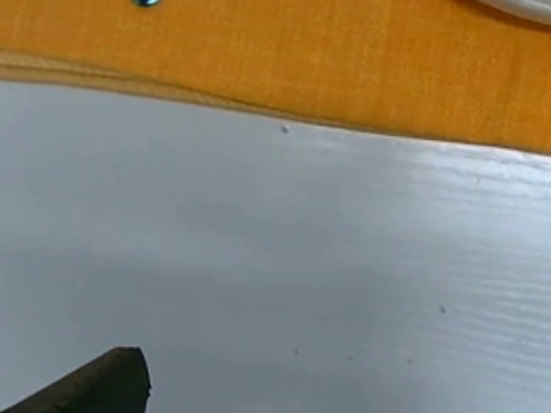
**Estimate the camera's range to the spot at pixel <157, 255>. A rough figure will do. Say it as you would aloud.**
two hundred sixty-two millimetres

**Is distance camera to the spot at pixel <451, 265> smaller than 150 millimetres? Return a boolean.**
false

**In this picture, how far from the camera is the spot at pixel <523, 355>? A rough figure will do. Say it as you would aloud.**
two hundred forty-nine millimetres

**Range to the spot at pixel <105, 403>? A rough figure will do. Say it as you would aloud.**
one hundred twenty-nine millimetres

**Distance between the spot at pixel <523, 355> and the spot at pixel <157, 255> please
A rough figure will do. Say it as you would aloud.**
one hundred twenty-four millimetres

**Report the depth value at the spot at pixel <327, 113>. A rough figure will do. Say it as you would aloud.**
two hundred forty-seven millimetres

